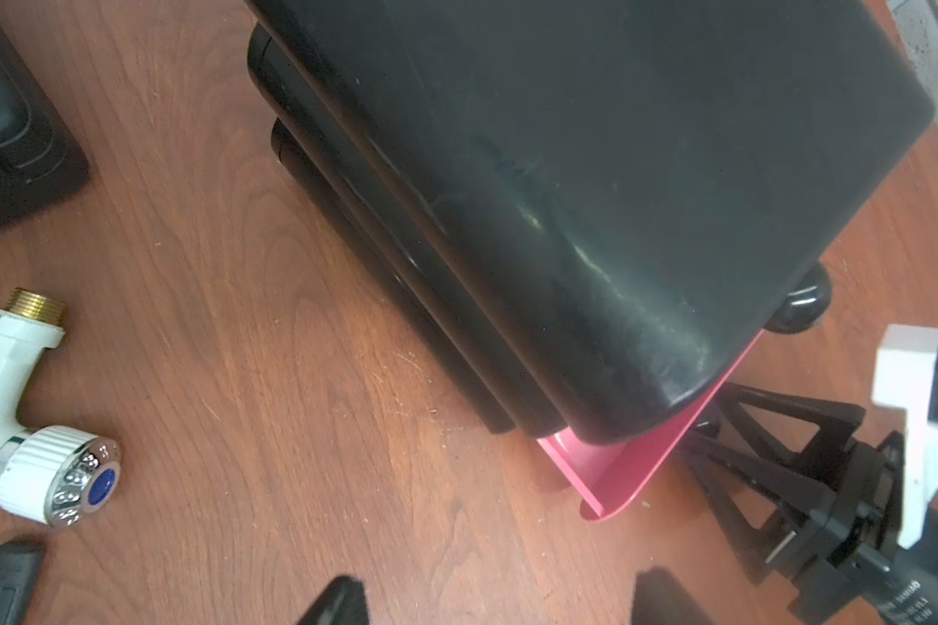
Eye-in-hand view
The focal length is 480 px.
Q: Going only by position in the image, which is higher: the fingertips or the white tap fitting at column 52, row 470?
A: The white tap fitting at column 52, row 470.
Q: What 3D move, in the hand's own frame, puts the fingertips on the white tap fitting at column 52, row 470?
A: 194 mm to the left; 62 mm down; 94 mm forward.
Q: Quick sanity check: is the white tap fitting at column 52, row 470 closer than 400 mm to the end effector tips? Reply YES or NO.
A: YES.
